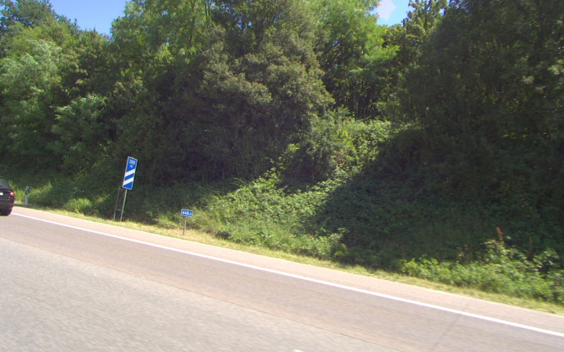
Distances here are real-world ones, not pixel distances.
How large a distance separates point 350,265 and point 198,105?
501 inches

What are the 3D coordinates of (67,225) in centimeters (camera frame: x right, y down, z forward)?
(-792, 176, 1487)

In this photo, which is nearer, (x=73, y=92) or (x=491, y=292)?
(x=491, y=292)

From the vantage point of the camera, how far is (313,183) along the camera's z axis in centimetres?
2038

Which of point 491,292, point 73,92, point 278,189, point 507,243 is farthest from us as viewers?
point 73,92

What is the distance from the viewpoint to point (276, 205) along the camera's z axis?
19.6 metres

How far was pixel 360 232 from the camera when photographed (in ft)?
53.1

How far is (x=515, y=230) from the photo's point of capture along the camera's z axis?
49.4 feet

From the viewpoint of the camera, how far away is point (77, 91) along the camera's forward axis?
2889cm

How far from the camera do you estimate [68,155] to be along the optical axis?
30.5 metres

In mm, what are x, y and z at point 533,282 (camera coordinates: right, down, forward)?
(7290, 2999, 12179)

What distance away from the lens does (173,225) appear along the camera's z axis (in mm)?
19657

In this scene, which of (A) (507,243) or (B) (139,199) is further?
(B) (139,199)

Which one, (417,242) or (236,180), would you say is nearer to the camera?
(417,242)

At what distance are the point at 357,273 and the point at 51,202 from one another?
62.7ft

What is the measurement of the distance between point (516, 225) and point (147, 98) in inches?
841

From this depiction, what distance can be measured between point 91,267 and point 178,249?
475 cm

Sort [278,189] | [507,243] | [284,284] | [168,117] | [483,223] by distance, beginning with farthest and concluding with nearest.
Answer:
1. [168,117]
2. [278,189]
3. [483,223]
4. [507,243]
5. [284,284]

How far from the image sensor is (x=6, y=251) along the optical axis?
26.4ft

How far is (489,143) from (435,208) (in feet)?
10.2

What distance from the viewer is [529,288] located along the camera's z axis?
12.0 metres

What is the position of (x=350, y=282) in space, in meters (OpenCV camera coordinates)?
(1.70, 2.58, 10.34)

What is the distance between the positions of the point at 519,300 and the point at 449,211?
543 centimetres
